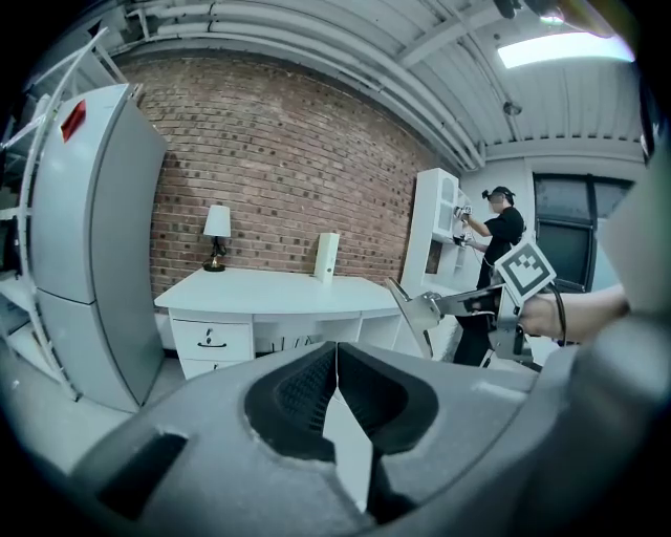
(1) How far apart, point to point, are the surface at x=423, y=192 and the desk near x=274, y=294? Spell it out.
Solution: sixty-six inches
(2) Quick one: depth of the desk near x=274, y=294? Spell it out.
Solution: twenty-seven inches
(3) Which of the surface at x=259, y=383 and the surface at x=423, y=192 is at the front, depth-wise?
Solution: the surface at x=259, y=383
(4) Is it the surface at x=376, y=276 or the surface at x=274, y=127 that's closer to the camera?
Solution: the surface at x=274, y=127
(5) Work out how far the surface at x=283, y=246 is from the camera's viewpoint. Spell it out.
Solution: forty-three inches
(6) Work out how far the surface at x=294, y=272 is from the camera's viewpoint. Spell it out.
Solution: forty-six inches
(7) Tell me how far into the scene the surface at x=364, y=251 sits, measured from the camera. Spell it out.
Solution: fifty-six inches
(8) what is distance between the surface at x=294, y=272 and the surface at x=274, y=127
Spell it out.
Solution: forty-three inches
